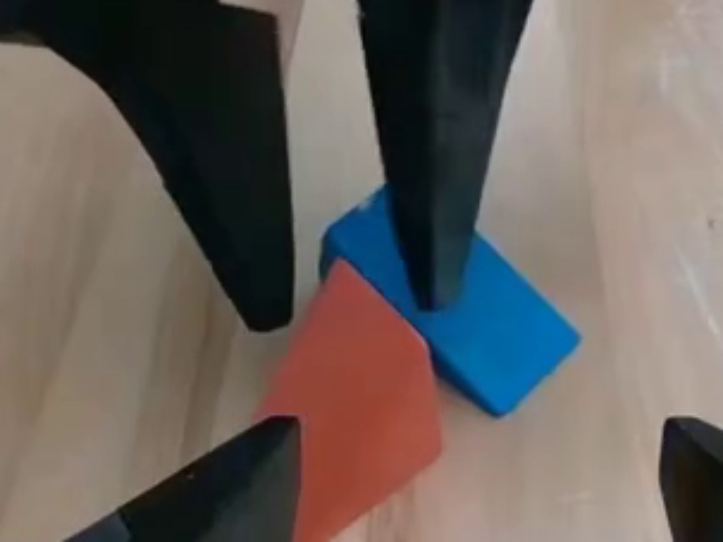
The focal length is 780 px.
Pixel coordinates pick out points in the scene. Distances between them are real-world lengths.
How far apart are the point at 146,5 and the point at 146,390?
90mm

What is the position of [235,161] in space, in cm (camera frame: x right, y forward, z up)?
(-2.5, 16.2, 2.2)

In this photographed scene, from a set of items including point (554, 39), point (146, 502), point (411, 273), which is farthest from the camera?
point (554, 39)

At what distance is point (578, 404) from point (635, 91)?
0.362 ft

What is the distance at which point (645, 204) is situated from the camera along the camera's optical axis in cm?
20.1

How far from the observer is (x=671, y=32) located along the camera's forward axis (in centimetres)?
24.6

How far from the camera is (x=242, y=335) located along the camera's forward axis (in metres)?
0.197

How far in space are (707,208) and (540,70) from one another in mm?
75

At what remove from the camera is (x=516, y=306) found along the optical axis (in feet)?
0.573

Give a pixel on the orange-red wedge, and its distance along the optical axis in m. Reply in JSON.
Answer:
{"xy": [354, 404], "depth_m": 0.147}

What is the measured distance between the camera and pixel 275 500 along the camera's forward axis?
0.301 feet

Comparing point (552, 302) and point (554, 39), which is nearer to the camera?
point (552, 302)

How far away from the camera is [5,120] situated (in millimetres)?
280

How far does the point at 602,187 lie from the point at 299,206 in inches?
3.33

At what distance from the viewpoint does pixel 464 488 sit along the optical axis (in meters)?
0.159

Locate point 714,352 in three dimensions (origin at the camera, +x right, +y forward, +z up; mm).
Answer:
(79, 169, -18)

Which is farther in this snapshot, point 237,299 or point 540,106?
point 540,106

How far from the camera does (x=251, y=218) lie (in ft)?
0.535
